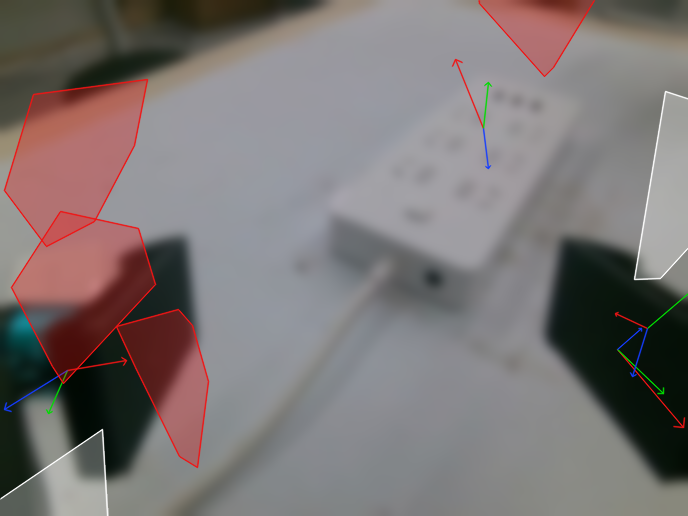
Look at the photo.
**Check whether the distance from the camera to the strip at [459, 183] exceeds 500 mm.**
No

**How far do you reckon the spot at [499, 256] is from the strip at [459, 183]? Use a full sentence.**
As the crow flies, the spot at [499, 256] to the strip at [459, 183] is 48 mm.

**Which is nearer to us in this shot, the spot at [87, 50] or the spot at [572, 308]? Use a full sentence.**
Comparing the spot at [87, 50] and the spot at [572, 308], the smaller distance from the camera belongs to the spot at [572, 308].

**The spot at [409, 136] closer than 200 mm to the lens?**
No

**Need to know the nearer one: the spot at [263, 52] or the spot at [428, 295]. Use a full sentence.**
Looking at the spot at [263, 52] and the spot at [428, 295], the camera sits closer to the spot at [428, 295].

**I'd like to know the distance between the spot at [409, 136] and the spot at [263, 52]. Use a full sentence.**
In the real scene, the spot at [409, 136] and the spot at [263, 52] are separated by 257 mm, point to point.

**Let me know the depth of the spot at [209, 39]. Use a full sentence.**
The z-distance from the camera to the spot at [209, 39] is 2385 mm.

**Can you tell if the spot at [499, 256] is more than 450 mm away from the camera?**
No

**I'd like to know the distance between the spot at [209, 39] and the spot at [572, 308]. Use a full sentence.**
Going straight from the spot at [209, 39] to the spot at [572, 308] covers 2661 mm.

